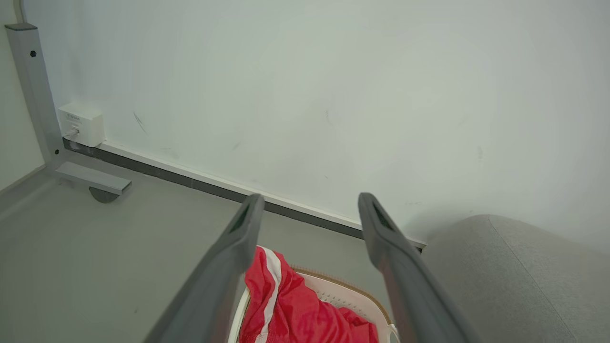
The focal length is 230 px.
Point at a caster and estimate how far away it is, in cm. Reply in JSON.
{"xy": [105, 196], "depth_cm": 57.8}
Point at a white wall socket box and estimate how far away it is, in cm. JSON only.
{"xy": [79, 117], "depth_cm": 57.1}
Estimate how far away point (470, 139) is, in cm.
60.3
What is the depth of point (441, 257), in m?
0.622
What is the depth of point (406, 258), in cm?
7.0
